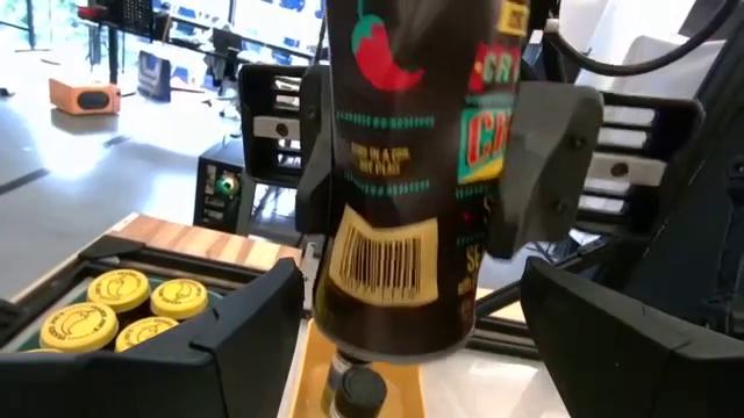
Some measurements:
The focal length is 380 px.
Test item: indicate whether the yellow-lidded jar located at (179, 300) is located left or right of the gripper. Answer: Left
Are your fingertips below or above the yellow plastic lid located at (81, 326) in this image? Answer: Above
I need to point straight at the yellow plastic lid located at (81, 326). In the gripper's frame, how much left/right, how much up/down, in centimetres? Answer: 25 cm to the left, then 13 cm down
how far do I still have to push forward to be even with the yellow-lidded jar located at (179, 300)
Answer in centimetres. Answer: ~21 cm
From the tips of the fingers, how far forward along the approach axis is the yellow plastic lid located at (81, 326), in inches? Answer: ~6 in
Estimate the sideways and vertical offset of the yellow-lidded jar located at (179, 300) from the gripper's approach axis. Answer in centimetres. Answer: 20 cm to the left, then 15 cm down
